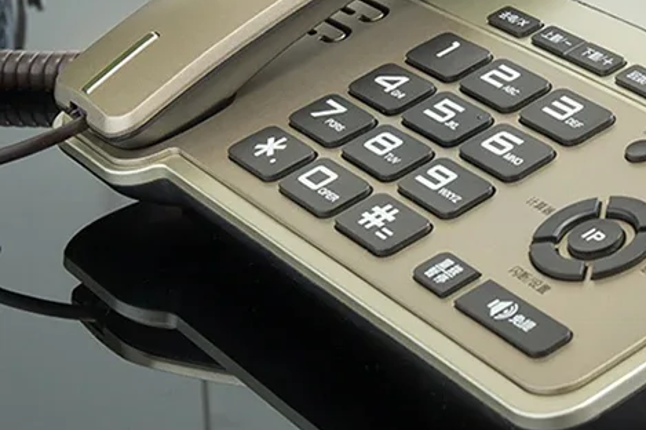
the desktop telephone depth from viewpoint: 649 mm
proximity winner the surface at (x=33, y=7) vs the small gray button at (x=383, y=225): the small gray button at (x=383, y=225)
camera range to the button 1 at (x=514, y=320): 585 mm
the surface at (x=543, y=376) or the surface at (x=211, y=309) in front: the surface at (x=543, y=376)
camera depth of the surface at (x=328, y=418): 619 mm
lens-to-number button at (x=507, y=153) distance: 645 mm
